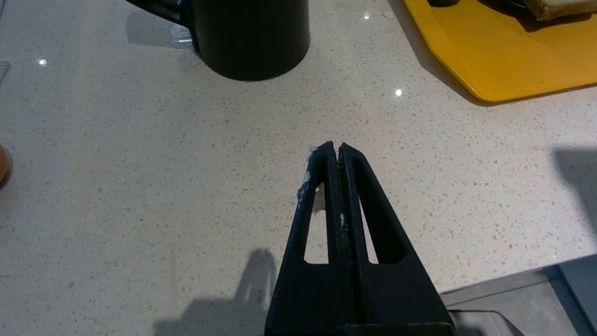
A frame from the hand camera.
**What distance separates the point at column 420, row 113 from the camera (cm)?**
37.3 cm

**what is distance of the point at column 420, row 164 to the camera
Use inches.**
13.5 in

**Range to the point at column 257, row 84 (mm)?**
392 mm

